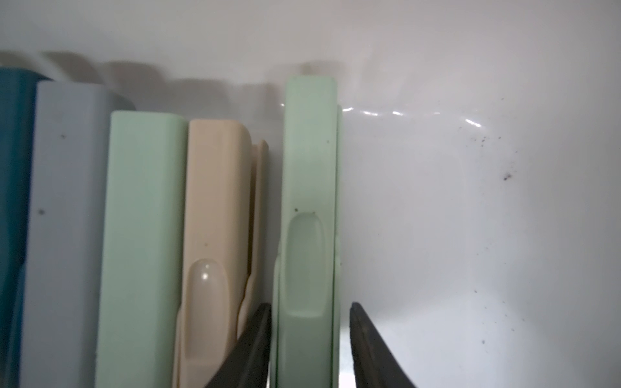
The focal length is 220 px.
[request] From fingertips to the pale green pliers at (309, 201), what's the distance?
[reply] Around 5.0 centimeters.
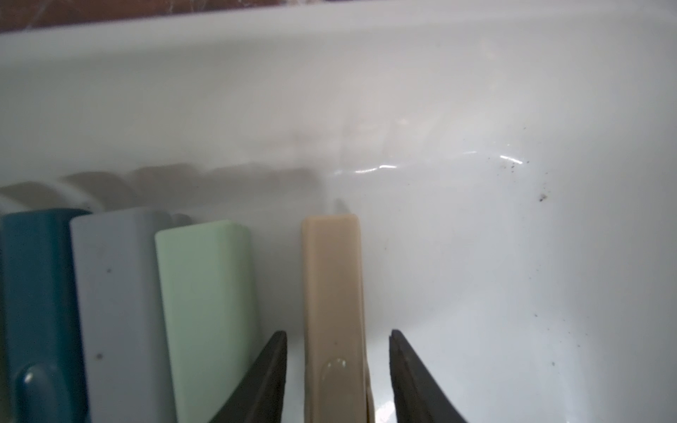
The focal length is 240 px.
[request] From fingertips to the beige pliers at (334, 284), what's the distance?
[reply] Around 2.7 centimeters.
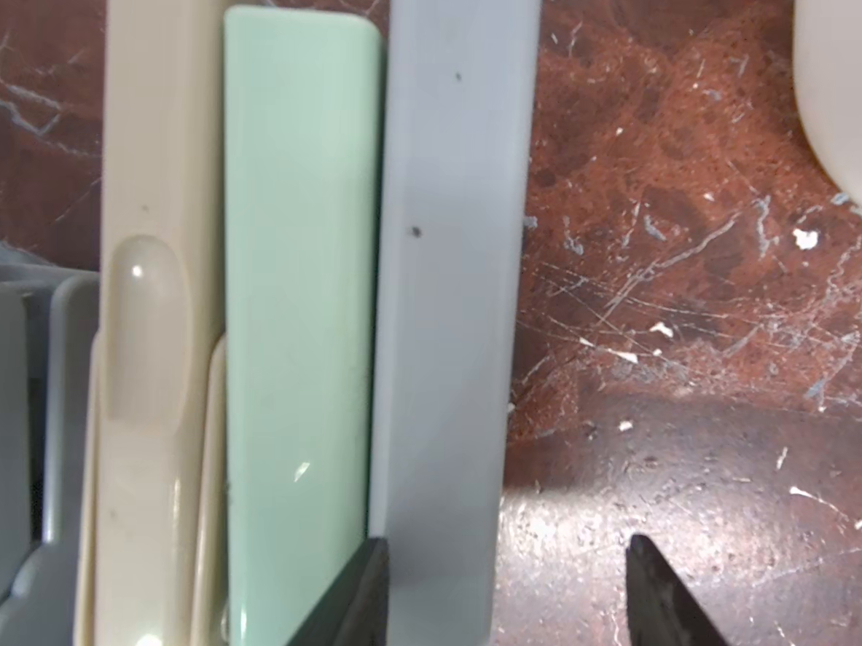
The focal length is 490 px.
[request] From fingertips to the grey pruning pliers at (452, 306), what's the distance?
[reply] Around 4.8 centimeters.
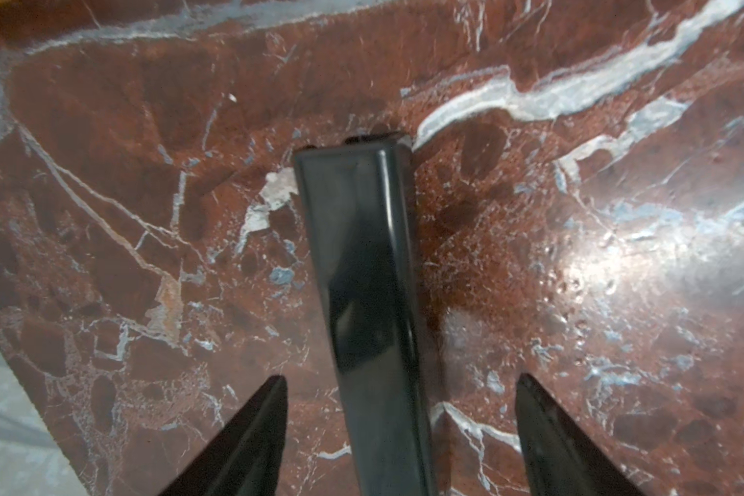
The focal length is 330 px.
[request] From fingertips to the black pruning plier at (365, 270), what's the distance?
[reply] Around 3.9 centimeters.
